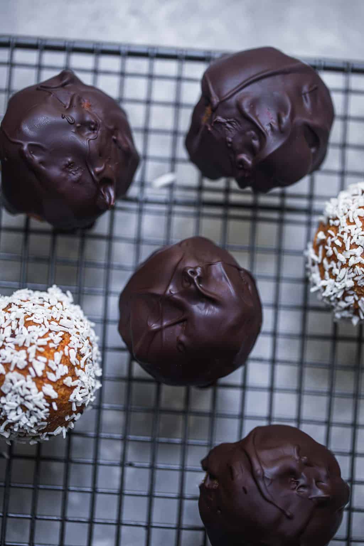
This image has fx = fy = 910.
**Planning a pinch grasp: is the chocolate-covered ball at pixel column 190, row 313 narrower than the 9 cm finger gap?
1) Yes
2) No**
1

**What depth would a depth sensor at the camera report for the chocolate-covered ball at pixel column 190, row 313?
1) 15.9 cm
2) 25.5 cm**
2

